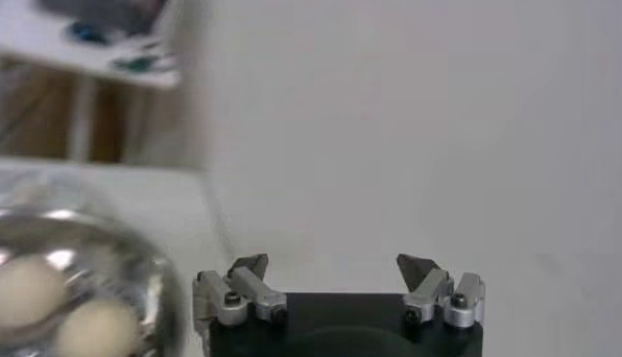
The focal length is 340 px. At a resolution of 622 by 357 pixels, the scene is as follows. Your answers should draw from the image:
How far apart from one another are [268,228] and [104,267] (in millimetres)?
277

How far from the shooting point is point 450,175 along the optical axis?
35.1 centimetres

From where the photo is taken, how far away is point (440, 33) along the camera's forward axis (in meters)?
0.379

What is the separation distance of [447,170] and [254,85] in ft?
1.684

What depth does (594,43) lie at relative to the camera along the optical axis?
0.871 feet

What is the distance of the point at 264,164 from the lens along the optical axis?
68.3 centimetres

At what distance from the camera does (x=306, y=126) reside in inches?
22.63

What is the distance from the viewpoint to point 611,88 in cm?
25.5

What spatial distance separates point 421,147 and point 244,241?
1.524 ft

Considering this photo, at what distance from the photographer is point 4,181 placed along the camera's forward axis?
2.210 ft

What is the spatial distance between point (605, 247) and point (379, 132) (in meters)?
0.257

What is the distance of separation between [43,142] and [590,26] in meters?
1.643

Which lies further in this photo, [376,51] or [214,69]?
[214,69]

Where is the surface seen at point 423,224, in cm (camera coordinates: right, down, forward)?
(12.4, 5.1, 37.3)

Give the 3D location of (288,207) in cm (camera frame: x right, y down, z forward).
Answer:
(-3.9, 5.0, 60.1)

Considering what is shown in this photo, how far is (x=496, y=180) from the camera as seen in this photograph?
0.314 meters

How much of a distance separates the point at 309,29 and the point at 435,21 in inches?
10.46

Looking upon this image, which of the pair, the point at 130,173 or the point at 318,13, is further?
the point at 130,173

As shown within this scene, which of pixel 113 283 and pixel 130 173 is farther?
pixel 130 173

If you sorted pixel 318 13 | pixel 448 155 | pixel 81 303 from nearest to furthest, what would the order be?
pixel 448 155
pixel 81 303
pixel 318 13

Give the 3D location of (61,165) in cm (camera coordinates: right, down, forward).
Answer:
(-55.5, -2.9, 76.4)

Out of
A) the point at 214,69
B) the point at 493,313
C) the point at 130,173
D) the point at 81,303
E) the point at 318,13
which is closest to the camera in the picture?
the point at 493,313

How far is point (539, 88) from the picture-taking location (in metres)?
0.294
